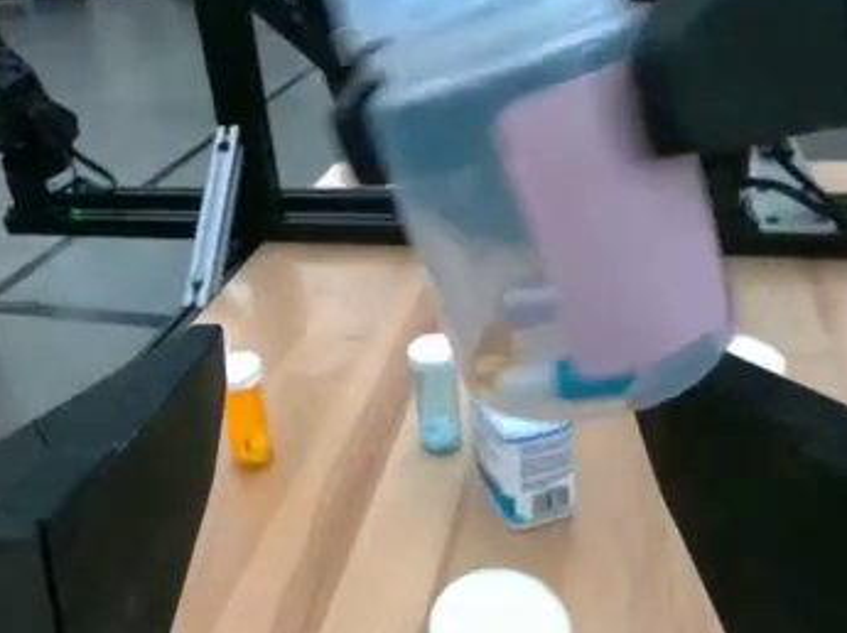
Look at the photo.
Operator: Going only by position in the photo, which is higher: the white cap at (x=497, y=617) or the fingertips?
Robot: The fingertips
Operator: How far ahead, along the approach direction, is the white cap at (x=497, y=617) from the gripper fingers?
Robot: 0.098 m
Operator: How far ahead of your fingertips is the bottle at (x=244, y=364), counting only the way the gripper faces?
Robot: 0.269 m
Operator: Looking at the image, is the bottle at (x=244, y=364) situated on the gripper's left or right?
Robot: Left
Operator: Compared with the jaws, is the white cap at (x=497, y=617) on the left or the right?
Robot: Right
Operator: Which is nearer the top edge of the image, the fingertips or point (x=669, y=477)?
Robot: The fingertips
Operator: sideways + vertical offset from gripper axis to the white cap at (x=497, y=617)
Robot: 0.037 m right and 0.156 m down
